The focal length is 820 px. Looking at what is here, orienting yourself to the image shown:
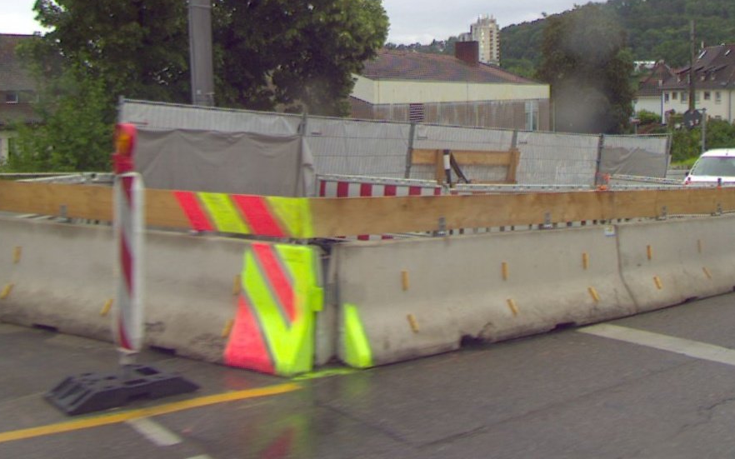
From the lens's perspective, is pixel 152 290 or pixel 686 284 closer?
pixel 152 290

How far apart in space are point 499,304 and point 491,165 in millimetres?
10855

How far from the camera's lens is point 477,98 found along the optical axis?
39041 mm

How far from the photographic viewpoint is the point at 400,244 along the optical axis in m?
6.29

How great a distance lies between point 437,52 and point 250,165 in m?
39.8

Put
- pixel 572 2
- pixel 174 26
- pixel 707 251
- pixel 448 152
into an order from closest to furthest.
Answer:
pixel 707 251 → pixel 174 26 → pixel 448 152 → pixel 572 2

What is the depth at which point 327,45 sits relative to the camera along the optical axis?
14.9m

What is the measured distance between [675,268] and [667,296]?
50 cm

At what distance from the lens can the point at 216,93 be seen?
48.4 feet

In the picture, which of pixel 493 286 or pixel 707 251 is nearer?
pixel 493 286

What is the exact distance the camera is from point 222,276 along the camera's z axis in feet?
19.2

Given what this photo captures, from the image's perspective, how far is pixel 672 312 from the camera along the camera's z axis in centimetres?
871

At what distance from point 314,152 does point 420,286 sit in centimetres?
666

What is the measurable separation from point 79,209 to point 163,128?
146 inches

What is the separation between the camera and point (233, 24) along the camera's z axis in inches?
588

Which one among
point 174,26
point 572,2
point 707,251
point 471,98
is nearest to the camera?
point 707,251

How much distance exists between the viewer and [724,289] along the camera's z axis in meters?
9.63

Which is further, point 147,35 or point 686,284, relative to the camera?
point 147,35

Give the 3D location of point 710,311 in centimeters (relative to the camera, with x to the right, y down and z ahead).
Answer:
(367, 82, 920)

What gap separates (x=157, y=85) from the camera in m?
14.7

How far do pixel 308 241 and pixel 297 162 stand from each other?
678 cm

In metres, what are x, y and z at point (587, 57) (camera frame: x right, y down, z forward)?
(19.43, -14.76, 72.86)

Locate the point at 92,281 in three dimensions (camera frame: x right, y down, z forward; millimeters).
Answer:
(-2194, 399, 6480)
